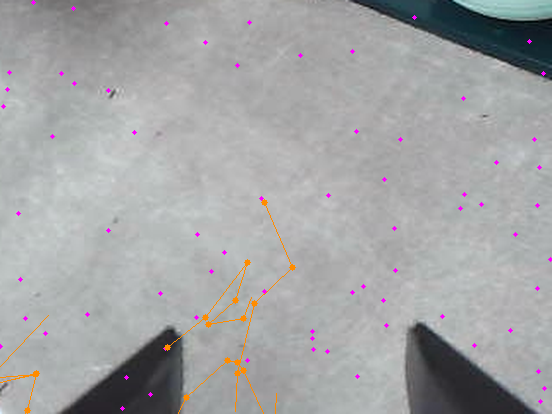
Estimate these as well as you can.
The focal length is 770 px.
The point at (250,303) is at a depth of 13.2 inches.
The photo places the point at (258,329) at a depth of 12.9 inches.
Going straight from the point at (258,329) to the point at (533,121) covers 5.7 inches.
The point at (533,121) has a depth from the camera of 12.8 inches.
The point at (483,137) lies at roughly 13.0 inches from the camera.
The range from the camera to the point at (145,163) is 15.3 inches.
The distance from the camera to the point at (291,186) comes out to 13.8 inches.
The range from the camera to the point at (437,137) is 13.3 inches.
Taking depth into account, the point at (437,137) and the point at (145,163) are 5.7 inches apart.
